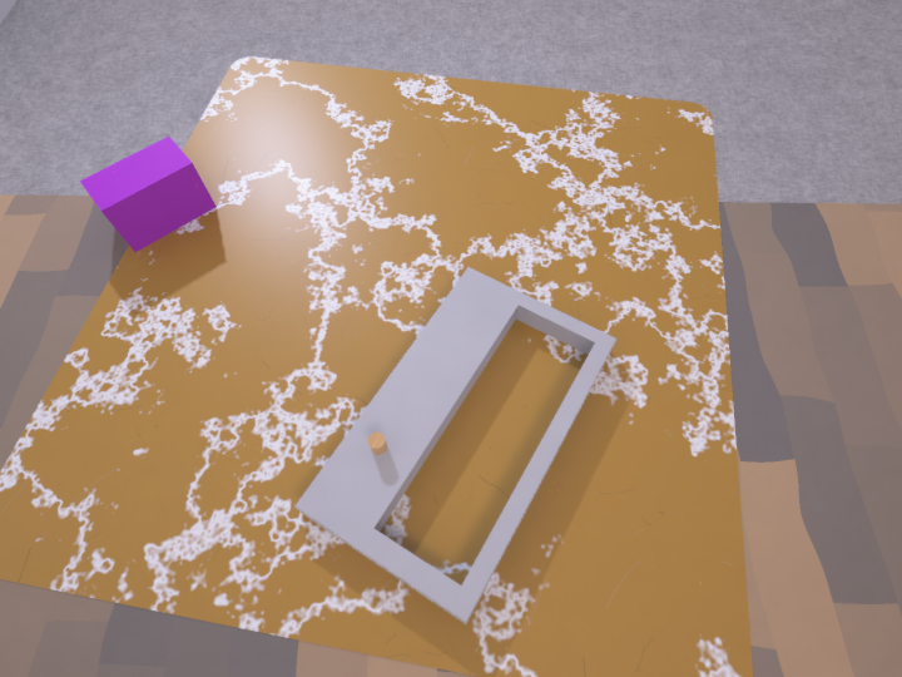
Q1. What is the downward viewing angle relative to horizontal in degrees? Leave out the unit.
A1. 61

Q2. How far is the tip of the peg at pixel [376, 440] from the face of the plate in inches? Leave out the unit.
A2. 0.4

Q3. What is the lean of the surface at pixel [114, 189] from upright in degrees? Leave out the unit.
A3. 90

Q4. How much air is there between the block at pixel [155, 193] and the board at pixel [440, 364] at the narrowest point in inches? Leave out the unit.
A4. 6.5

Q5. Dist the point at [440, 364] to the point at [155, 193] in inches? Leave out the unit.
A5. 7.6

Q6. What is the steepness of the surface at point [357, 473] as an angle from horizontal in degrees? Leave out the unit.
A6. 0

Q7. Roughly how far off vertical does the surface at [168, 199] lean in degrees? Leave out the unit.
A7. 0

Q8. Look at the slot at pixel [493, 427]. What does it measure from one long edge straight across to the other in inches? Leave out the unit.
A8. 1.7

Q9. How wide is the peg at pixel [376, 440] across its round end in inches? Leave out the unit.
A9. 0.3

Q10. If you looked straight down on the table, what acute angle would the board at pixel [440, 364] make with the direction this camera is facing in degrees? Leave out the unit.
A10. 33

